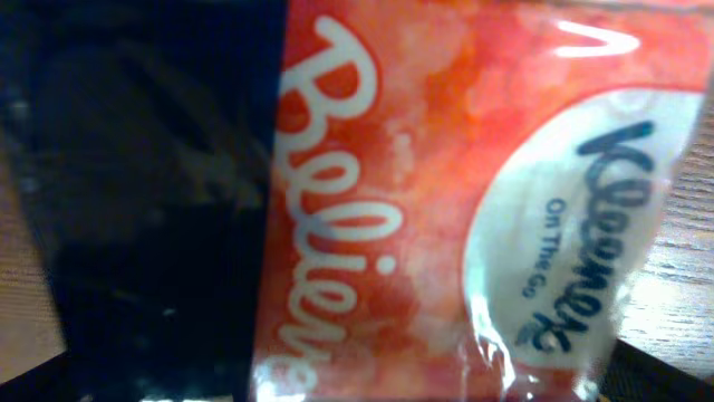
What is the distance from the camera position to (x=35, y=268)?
0.359ft

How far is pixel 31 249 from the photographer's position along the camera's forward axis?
107 mm

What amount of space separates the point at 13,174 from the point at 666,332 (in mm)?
212

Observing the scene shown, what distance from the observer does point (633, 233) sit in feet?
0.37

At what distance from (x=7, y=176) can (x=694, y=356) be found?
23.0 centimetres

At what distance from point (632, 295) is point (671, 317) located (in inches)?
0.76

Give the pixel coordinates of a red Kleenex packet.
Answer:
[445,201]

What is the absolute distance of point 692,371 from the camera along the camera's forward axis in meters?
0.13

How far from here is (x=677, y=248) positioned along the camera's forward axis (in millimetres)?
115

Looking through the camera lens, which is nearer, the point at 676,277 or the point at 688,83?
the point at 688,83

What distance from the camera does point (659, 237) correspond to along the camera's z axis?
11.3cm

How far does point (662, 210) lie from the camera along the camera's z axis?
11.0cm

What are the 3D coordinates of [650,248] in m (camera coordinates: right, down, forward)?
(0.093, 0.015, 0.114)

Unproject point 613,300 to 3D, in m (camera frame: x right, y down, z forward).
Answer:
(0.086, 0.033, 0.121)

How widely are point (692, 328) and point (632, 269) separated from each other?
0.04m

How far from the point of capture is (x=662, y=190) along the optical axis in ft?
0.35
